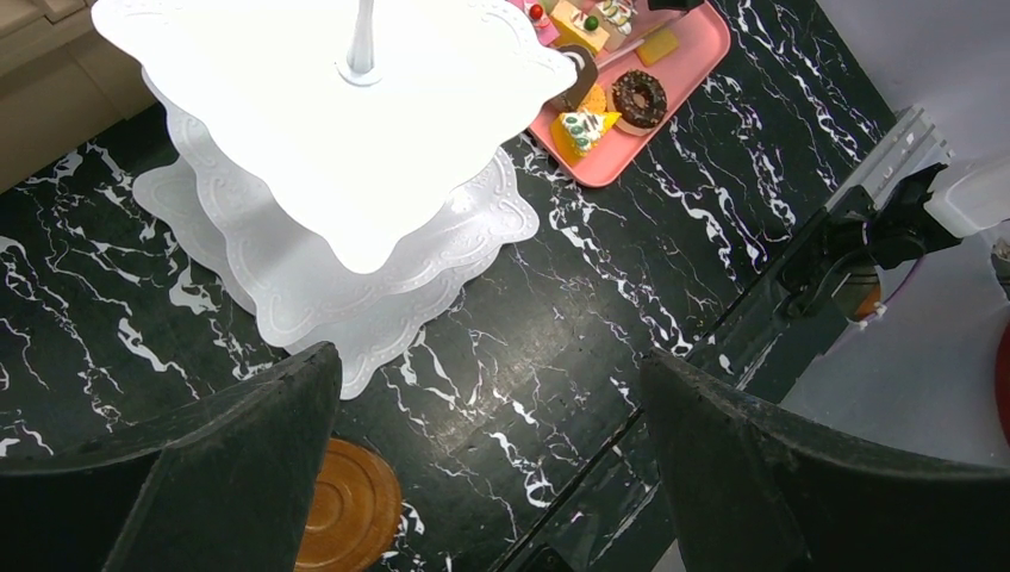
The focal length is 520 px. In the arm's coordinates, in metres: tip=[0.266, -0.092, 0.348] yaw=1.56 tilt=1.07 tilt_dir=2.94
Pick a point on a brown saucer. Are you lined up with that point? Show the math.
Brown saucer: at (351, 523)
Spot straight below the gripper: (373, 365)
Offset right in the picture ≈ -0.013 m
Offset up in the picture ≈ -0.125 m
Picture right, in the arm's axes = (cos(yaw), sin(yaw)) = (cos(1.56), sin(1.56)) = (0.011, 1.000)
Picture up, in the arm's axes = (-sin(yaw), cos(yaw)) = (-1.000, 0.011)
Move = offset right × picture right + offset up × picture up = -0.013 × (0.011, 1.000) + (-0.125) × (-1.000, 0.011) = (0.125, -0.014) m
Target = tip + move = (0.266, -0.092) + (0.125, -0.014) = (0.391, -0.106) m
Length of the move = √(0.125² + (-0.014)²) = 0.126 m
Lined up (within 0.02 m)? 0.126 ≥ 0.02, so no
